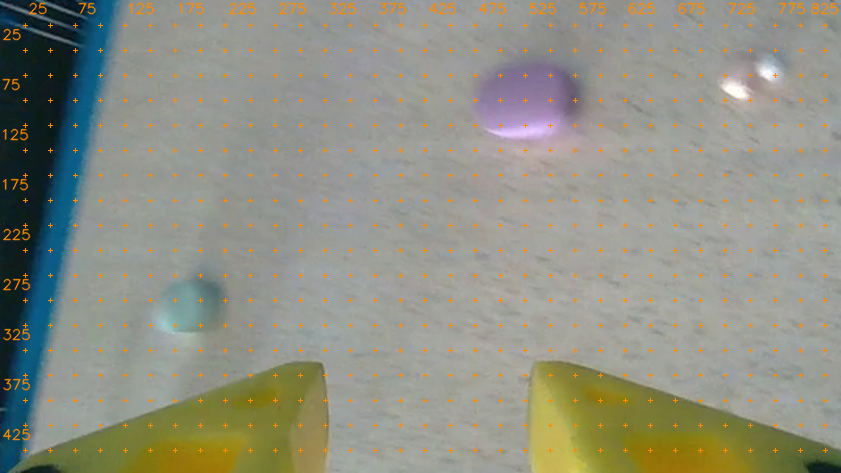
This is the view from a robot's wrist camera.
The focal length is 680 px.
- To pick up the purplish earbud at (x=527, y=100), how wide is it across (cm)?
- about 5.9 cm
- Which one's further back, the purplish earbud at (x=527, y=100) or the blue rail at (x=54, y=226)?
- the blue rail
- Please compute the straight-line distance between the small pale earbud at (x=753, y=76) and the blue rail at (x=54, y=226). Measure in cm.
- about 75.6 cm
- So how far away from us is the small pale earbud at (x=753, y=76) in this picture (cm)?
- about 33.3 cm
